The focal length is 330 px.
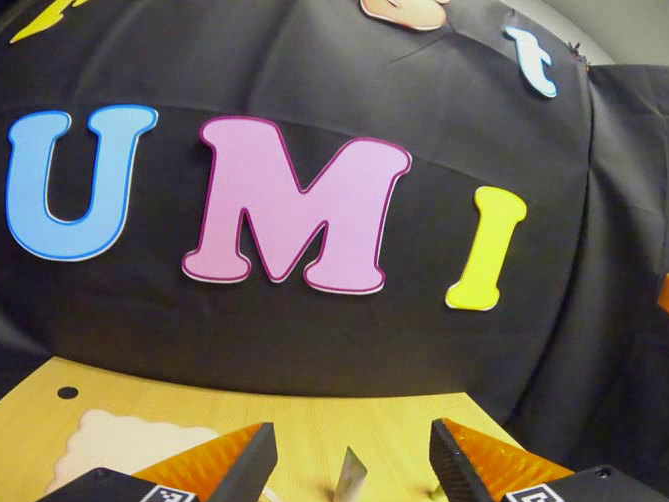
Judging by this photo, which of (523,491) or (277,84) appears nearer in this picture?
(523,491)

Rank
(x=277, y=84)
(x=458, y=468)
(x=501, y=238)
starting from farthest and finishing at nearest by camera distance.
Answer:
(x=501, y=238) → (x=277, y=84) → (x=458, y=468)

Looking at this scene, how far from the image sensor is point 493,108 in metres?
0.46

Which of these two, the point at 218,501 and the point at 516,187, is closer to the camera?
the point at 218,501

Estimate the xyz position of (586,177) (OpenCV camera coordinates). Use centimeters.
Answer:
(53.7, -19.8, 51.9)

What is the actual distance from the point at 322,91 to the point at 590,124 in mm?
612

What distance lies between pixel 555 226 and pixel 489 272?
0.19m

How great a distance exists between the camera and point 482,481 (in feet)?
0.22

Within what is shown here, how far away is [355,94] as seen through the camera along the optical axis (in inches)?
15.79

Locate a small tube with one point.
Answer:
[348,479]

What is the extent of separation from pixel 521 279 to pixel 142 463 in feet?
2.39

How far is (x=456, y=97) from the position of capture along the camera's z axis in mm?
441

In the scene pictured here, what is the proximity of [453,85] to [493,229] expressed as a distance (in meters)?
0.29

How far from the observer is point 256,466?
97 mm

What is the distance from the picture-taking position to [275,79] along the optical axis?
1.216ft

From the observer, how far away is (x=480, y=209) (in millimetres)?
497

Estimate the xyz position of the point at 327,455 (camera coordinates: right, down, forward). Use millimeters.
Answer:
(-18, 389, 437)

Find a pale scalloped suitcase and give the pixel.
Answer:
(125, 440)

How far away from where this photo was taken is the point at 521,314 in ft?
1.83
